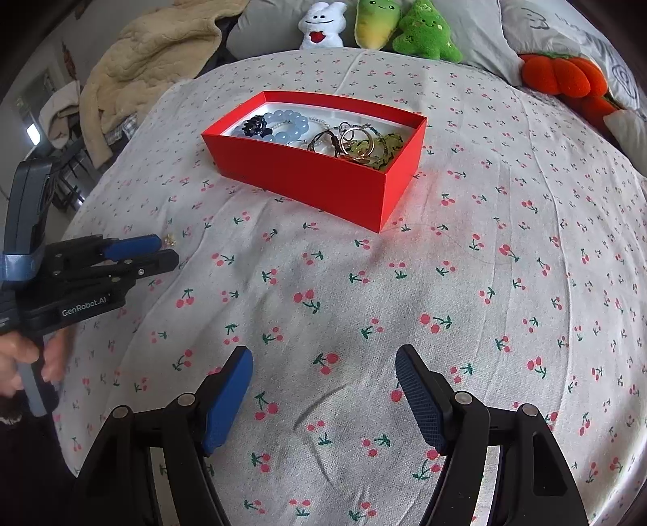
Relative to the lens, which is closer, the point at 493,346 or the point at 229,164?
the point at 493,346

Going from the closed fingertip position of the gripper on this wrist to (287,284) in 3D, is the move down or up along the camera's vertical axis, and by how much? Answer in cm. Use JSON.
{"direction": "up", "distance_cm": 3.7}

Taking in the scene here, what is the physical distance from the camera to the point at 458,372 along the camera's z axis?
0.118 metres

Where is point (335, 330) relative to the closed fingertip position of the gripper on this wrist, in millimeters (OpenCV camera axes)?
(5, -10, 13)

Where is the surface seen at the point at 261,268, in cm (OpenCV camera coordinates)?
(-4.3, -1.1, 16.8)

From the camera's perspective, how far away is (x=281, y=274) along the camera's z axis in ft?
0.536

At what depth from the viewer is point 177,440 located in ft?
0.170

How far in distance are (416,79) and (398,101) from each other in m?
0.075

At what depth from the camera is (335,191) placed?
0.163 metres

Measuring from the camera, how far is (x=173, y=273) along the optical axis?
0.571 feet

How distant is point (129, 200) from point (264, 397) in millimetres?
306

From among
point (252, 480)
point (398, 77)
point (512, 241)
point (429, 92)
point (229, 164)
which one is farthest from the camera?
point (398, 77)

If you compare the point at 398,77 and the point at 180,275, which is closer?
the point at 180,275

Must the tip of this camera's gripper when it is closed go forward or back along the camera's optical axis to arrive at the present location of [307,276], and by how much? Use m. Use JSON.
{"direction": "forward", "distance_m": 0.030}

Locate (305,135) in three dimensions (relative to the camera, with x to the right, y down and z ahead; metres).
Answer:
(-0.017, -0.126, 0.185)

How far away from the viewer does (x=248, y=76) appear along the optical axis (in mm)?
346

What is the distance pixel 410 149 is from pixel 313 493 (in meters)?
0.216

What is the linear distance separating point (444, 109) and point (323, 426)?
366 mm

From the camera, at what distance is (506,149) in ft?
0.690

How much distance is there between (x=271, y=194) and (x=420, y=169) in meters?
0.138

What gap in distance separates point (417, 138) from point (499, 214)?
0.307 feet

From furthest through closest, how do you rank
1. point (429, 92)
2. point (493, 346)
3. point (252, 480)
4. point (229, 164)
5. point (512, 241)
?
point (429, 92) → point (229, 164) → point (512, 241) → point (493, 346) → point (252, 480)

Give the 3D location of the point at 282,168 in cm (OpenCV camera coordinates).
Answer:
(-3.2, -8.6, 17.0)

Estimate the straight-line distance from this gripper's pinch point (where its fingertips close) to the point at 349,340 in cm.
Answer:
1.7

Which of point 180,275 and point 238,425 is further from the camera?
point 180,275

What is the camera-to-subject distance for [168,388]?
127mm

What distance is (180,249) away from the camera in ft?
0.607
